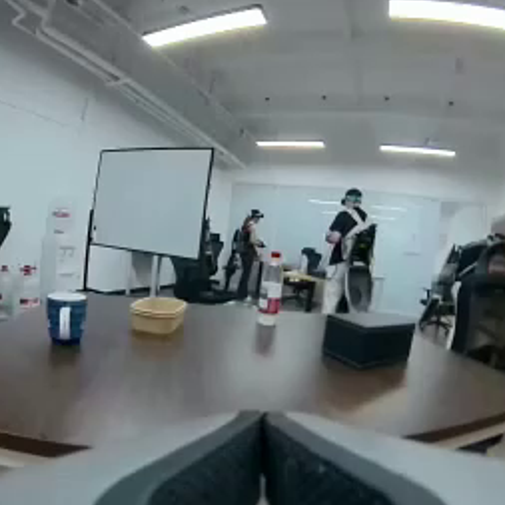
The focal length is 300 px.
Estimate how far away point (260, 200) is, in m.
6.350
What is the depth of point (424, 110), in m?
4.755
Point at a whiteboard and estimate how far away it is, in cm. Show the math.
Pixel: (152, 192)
Opposite edges: (144, 251), (157, 149)
Size in pixels = sqrt((157 - 144)^2 + (251 - 149)^2) = 103 px
Real size ≈ 91.7 cm
Depth = focal length * real size / size in pixels = 300 * 91.7 / 103 = 267.1 cm
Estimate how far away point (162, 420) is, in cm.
35.9
